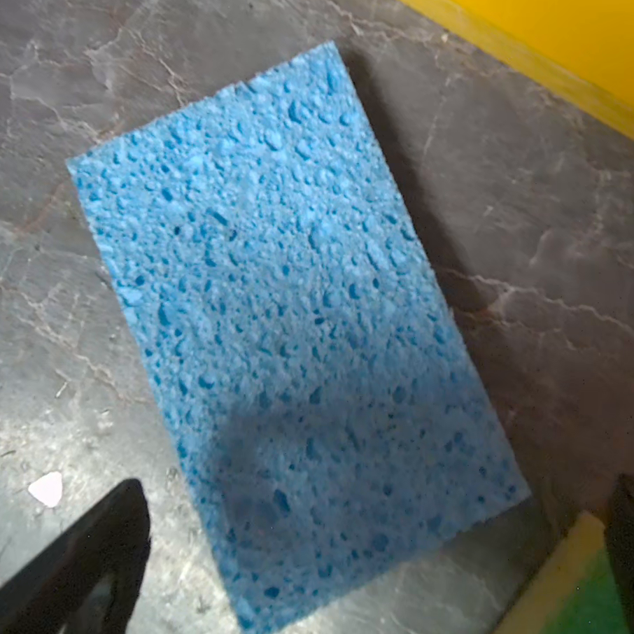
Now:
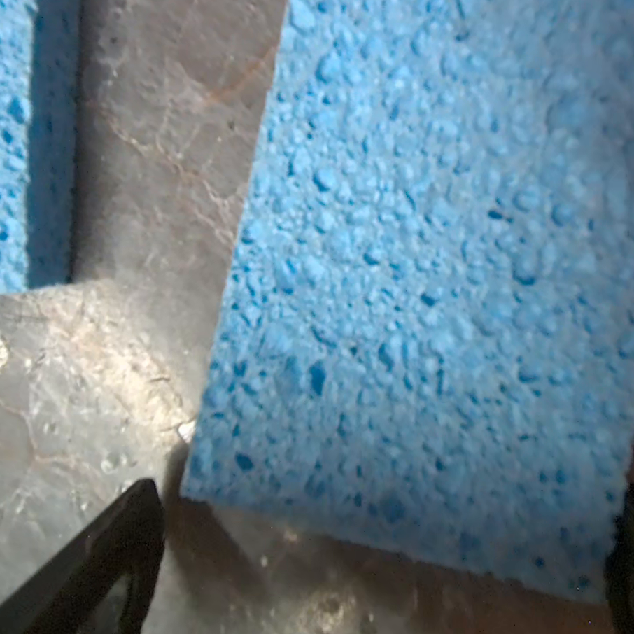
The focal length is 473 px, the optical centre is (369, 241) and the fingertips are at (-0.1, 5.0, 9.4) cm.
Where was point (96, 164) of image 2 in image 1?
out of view
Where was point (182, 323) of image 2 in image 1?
[19, 405]
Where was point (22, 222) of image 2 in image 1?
out of view
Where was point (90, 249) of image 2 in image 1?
out of view
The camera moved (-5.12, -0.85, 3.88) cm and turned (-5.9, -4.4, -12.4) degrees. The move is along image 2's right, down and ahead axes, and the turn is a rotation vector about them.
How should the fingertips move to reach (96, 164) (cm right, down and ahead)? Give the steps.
In image 1: out of view, so can't triangulate
Estimated depth ≈ 10.1 cm
Right of the camera = (x − centre x) × depth ÷ focal length = (96 − 369) × 10.1 ÷ 473 = -5.8 cm
Down from the camera = (y − centre y) × depth ÷ focal length = (164 − 241) × 10.1 ÷ 473 = -1.6 cm
Offset = (right, down, depth) − fingertips = (-5.8, -1.6, 10.1) − (-0.1, 5.0, 9.4) = (-5.7, -6.6, 0.7) cm
Between the fingers? no
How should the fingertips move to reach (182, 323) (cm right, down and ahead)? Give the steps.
In image 1: (19, 405)
Lens distortion: small
With the camera's turn undone = (19, 405) rotated by (5.9, 4.4, 12.4) degrees = (59, 277)
Shift in x = 59 − 182 = -123 px
Pixels from centre = 59 − 369 = -310 px
Depth = (focal length × move right − pixels from centre × move ahead) ÷ shift = (473 × (-5.12) − (-310) × 3.88) ÷ (-123) = (-2421.76 − (-1202.8)) ÷ (-123) = -1218.96 ÷ (-123) = 9.9 cm
Right of the camera = (x − centre x) × depth ÷ focal length = (182 − 369) × 9.9 ÷ 473 = -3.9 cm
Down from the camera = (y − centre y) × depth ÷ focal length = (323 − 241) × 9.9 ÷ 473 = 1.7 cm
Offset = (right, down, depth) − fingertips = (-3.9, 1.7, 9.9) − (-0.1, 5.0, 9.4) = (-3.8, -3.3, 0.5) cm
Between the fingers? no
